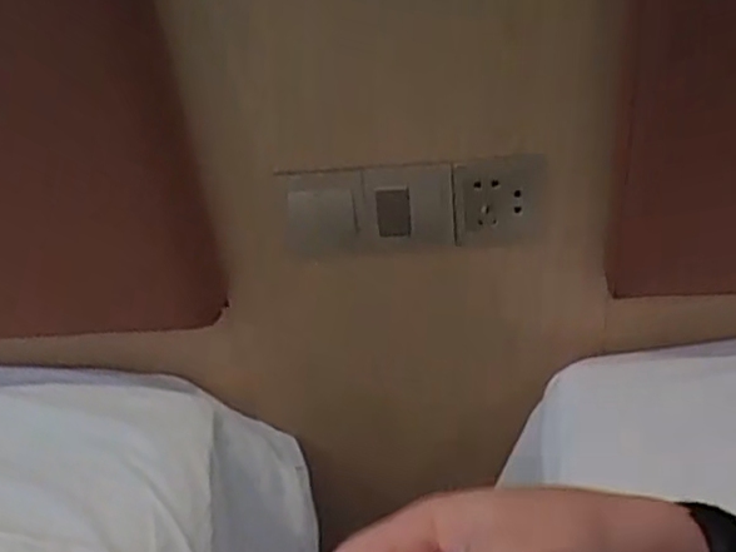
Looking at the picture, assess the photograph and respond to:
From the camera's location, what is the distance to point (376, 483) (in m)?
1.003

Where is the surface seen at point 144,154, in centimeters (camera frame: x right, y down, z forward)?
(-22.4, -12.1, 85.1)

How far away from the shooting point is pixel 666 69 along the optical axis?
57.4 cm

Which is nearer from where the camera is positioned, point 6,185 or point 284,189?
point 284,189

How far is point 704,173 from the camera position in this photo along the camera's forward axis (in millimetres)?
696

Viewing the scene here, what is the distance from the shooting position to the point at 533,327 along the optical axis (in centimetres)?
88.6

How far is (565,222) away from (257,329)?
0.363 m

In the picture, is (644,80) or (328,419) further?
(328,419)

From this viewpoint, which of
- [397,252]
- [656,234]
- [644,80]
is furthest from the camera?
[397,252]

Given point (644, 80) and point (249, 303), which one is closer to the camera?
point (644, 80)

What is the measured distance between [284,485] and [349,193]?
0.363 metres

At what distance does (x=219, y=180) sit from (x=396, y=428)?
36.3 cm

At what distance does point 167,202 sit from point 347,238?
0.198m

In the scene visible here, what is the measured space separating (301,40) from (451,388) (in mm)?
422

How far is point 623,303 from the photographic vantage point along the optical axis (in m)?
0.848

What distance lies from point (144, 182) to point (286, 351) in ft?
0.780

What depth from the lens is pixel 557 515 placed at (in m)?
0.301

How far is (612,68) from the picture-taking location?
58.1 centimetres

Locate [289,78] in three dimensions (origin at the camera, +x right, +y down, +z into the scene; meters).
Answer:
(-0.078, -0.199, 0.850)

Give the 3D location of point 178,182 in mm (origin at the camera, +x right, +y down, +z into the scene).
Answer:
(-192, -95, 858)

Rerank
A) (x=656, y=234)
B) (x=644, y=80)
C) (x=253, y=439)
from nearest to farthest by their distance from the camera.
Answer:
(x=644, y=80)
(x=656, y=234)
(x=253, y=439)

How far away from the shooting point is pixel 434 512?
31.2 centimetres

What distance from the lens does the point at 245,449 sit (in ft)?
3.044
